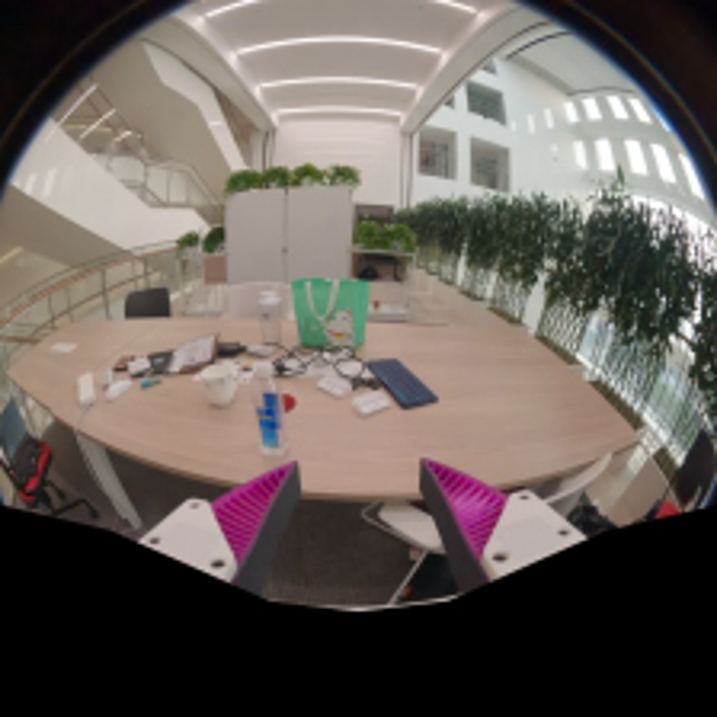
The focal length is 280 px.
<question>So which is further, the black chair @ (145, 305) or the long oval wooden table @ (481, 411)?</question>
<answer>The black chair.</answer>
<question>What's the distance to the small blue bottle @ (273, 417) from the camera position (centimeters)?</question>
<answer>52.4 cm.</answer>
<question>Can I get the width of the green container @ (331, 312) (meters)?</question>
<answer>0.267 m.</answer>
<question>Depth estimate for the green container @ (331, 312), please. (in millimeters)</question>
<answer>1020 mm.</answer>
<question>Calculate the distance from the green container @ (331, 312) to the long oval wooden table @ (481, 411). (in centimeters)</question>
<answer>62.4 cm.</answer>
